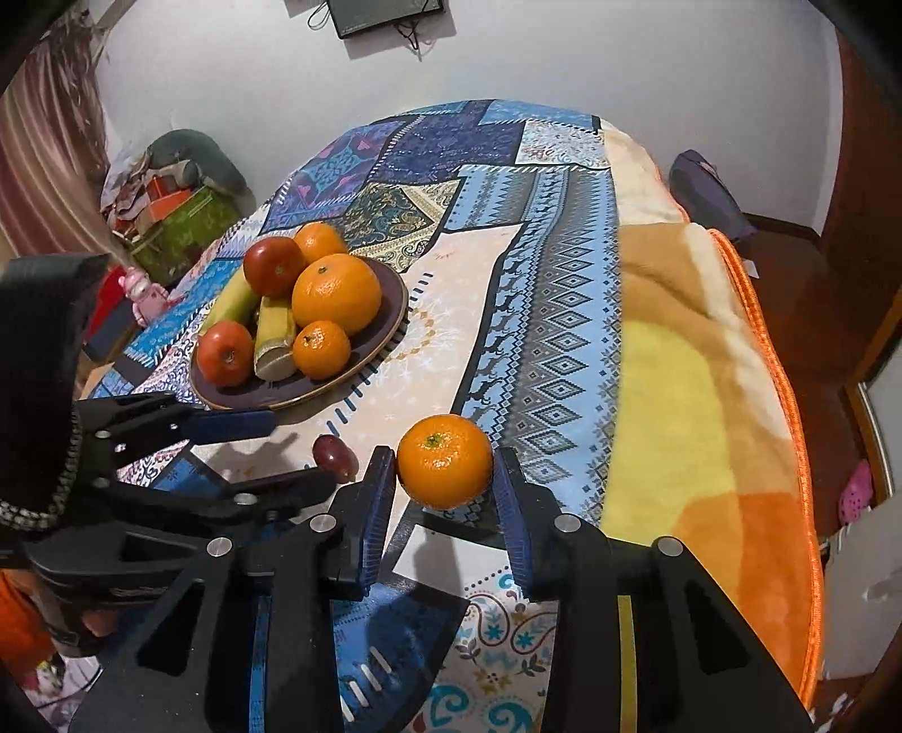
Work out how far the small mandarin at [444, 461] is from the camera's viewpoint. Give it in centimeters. Somewhere near 10.8 centimeters.
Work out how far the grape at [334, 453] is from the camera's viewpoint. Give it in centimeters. Somewhere near 17.0 centimeters.
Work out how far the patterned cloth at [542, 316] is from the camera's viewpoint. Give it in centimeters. Somewhere near 19.5 centimeters.
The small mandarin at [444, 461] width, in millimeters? About 32 millimeters, judging by the image.
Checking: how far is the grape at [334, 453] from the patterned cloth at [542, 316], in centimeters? approx 13.7 centimeters
